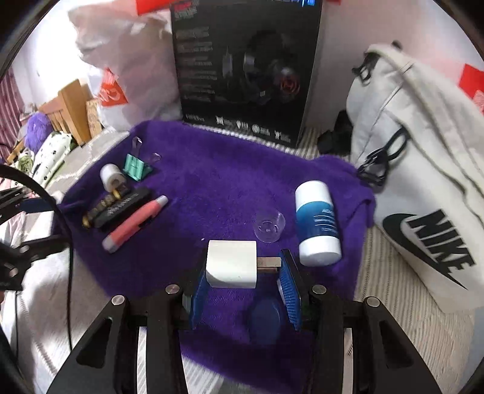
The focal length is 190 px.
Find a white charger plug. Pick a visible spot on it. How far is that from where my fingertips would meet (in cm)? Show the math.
Where the fingertips would meet: pixel (247, 258), depth ≈ 12.9 cm
White charger plug: pixel (231, 264), depth ≈ 9.9 cm
Forward = object depth - fingertip depth = 9.9 - 12.9 = -3.0 cm
Right of the fingertips ≈ -0.9 cm
Down from the fingertips ≈ -0.5 cm
Total distance = sqrt(forward^2 + right^2 + down^2) = sqrt((-3.0)^2 + (-0.9)^2 + (-0.5)^2) = 3.2 cm
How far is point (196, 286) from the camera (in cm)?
7.9
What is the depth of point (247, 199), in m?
0.200
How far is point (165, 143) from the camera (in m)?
0.247
